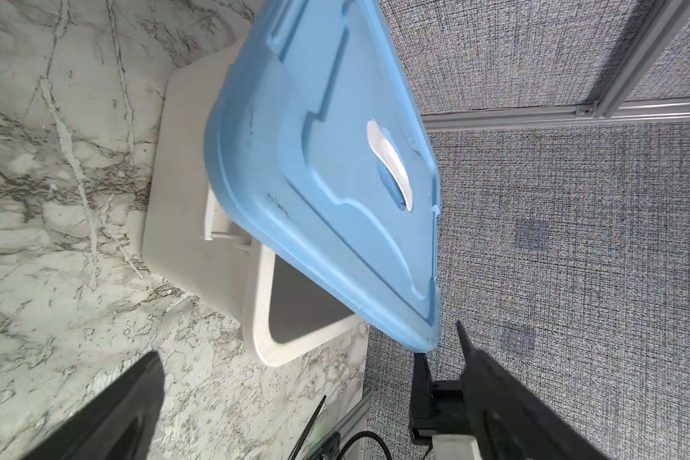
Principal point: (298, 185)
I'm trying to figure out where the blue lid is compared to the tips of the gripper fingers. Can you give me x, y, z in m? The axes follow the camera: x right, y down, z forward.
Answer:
0.007, -0.066, 0.083
